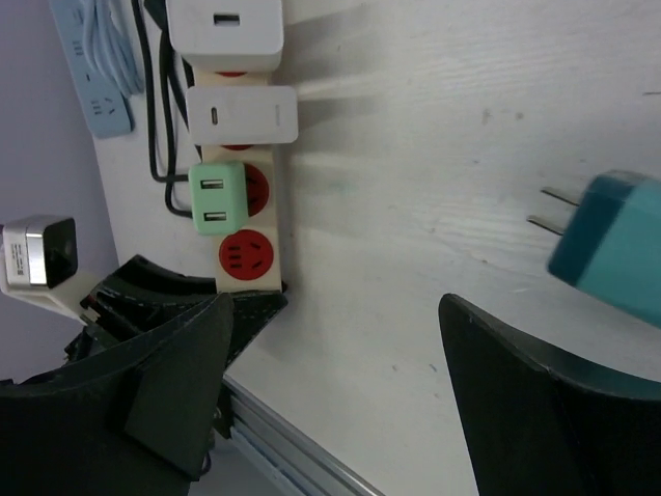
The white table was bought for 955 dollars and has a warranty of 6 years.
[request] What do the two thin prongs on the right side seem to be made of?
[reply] Metal
[request] I'm trying to tell which is farther from the camera, the point at [79, 218] or the teal plug seen at [611, 254].
[reply] point at [79, 218]
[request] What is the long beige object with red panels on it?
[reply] It is a power strip.
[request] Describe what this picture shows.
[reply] A white tabletop holds a beige power strip with white and green chargers plugged in, a teal two-pronged plug lies to the right, and black gripper parts show at the edges.
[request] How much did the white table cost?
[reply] The white table cost 955 dollars.
[request] How far does the camera sit from the green adapter seen at [218, 196], in metres? Number only.
[reply] 0.222
[request] How far does the point at [498, 248] sit from the teal plug seen at [611, 254], in metres? Number only.
[reply] 0.065
